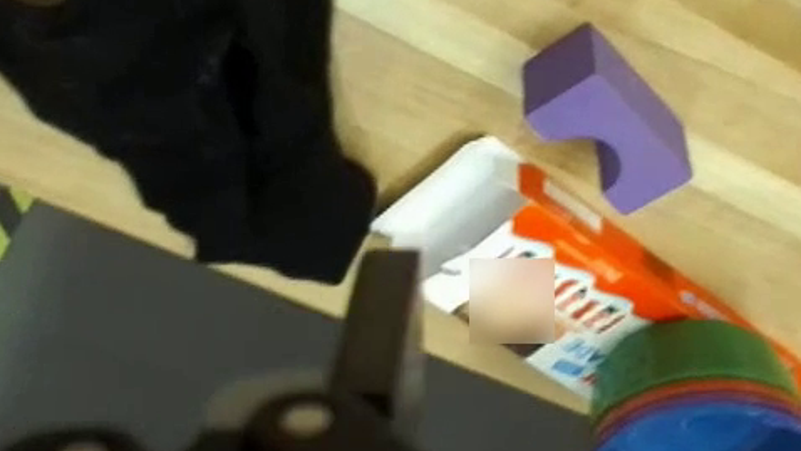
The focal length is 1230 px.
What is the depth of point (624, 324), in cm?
62.0
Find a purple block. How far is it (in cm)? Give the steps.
Position in the image: (592, 101)
Opposite edges: (540, 52), (669, 191)
Span in the image = sqrt((669 - 540)^2 + (191 - 52)^2) = 190 px
Real span: about 8.4 cm
Depth = focal length * real span / span in the image = 1230 * 8.4 / 190 = 54.4 cm
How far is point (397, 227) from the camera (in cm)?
59.4
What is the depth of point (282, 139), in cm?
51.9
